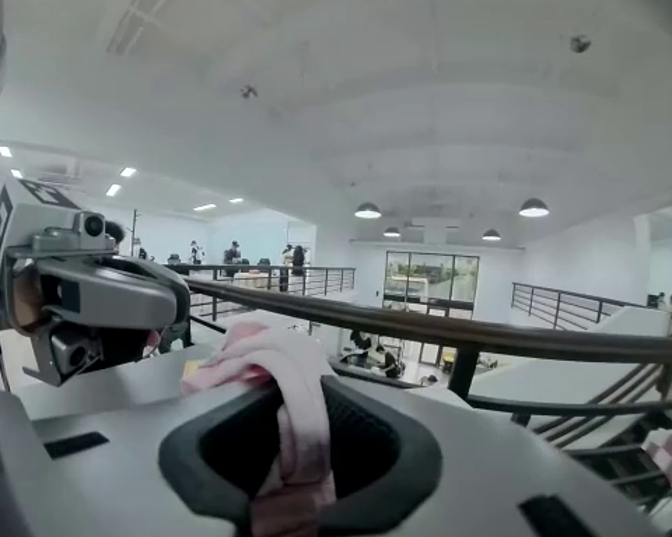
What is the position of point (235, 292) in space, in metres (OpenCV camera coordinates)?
(-0.430, 0.106, 0.837)

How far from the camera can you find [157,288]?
0.085 metres

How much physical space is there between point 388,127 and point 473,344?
3793 mm

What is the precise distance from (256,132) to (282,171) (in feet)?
2.935

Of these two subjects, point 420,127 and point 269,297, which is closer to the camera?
point 269,297

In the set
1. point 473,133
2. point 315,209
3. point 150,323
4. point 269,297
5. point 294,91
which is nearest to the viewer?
point 150,323

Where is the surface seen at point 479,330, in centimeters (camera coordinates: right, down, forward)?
(38.5, 16.1, 50.3)

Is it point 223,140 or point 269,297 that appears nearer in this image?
point 269,297

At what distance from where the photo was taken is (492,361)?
5.484m

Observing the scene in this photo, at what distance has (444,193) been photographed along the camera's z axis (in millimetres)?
4951

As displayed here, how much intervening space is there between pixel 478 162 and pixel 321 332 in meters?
6.750

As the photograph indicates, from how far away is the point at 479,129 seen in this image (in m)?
2.752

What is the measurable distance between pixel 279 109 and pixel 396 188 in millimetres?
3344

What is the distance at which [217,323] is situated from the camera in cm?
95.6

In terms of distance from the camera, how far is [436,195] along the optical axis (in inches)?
201.79

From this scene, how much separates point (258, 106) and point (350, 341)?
7643mm

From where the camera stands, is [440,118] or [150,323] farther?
[440,118]

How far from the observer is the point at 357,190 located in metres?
5.543

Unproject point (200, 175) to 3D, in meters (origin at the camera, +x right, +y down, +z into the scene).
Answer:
(-1.850, -1.331, 2.444)

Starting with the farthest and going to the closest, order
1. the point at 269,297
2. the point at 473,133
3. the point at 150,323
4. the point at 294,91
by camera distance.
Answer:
the point at 473,133
the point at 294,91
the point at 269,297
the point at 150,323

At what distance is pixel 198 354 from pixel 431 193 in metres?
5.760

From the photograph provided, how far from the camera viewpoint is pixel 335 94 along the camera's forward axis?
8.384 ft

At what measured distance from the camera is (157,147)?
5.940ft
